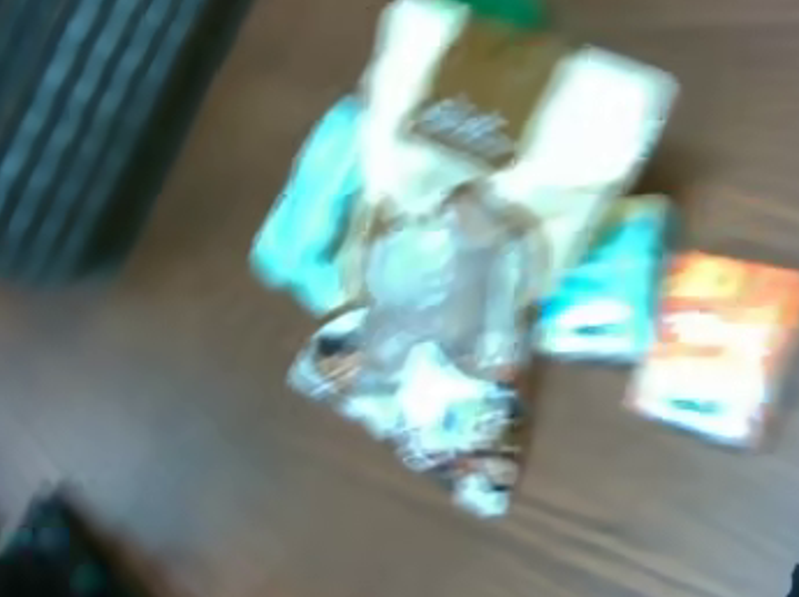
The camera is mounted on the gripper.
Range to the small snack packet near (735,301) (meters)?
~0.318 m

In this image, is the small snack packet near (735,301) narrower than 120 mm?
yes

